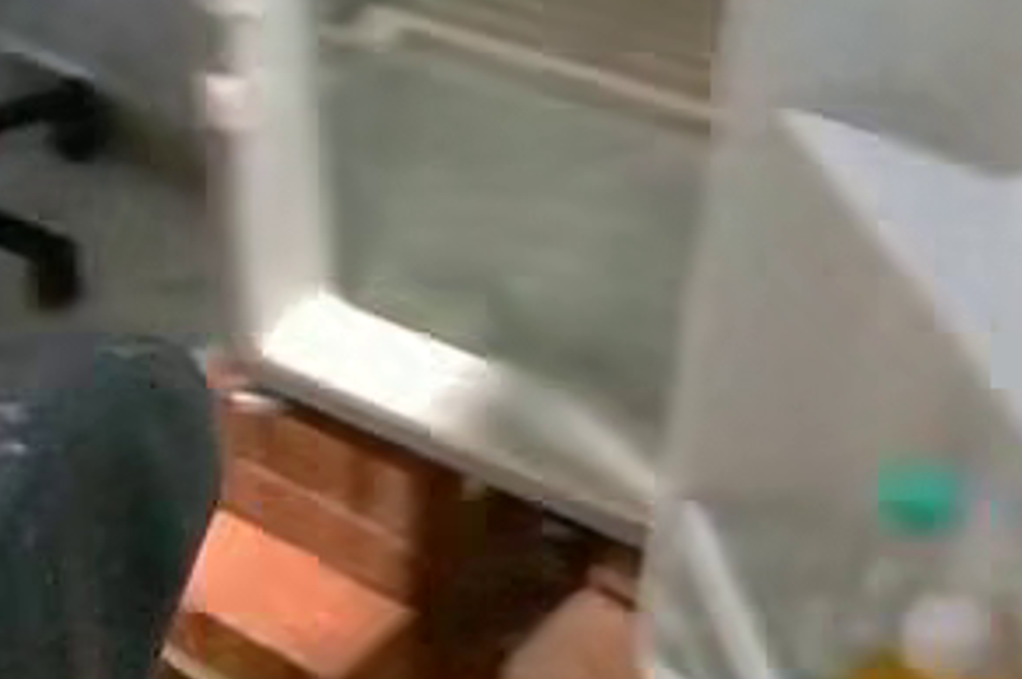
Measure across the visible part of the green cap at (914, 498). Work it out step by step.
True span ≈ 3.5 cm
Edges: (876, 498), (964, 498)
Apparent span = 964 - 876 = 88 px
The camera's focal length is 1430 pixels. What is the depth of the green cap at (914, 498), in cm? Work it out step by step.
Depth = focal length * true span / apparent span = 1430 * 3.5 / 88 = 56.9 cm
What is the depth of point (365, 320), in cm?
101.2
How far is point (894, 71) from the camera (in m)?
0.543
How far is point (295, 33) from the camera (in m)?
0.893
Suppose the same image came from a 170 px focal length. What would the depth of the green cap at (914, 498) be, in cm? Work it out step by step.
Depth = focal length * true span / apparent span = 170 * 3.5 / 88 = 6.8 cm
